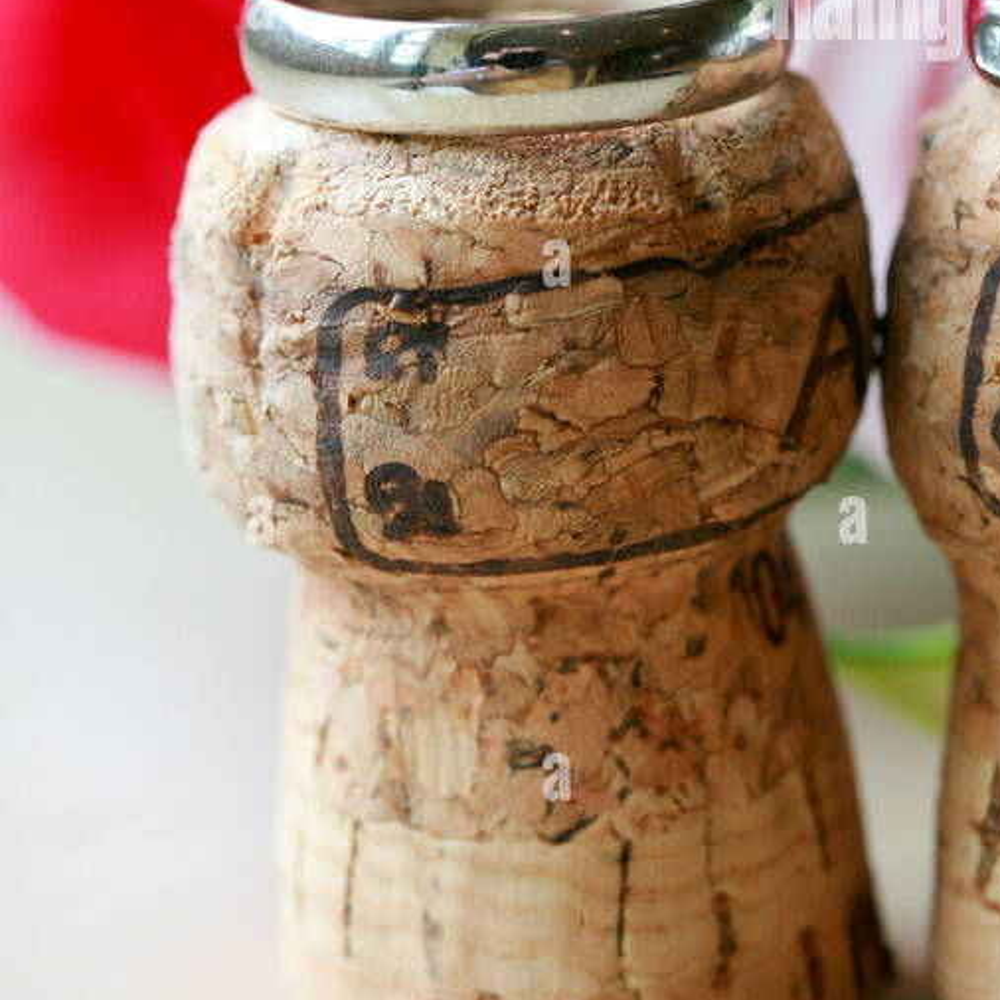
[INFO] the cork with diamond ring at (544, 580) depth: 0.22 m
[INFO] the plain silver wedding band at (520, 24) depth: 0.22 m
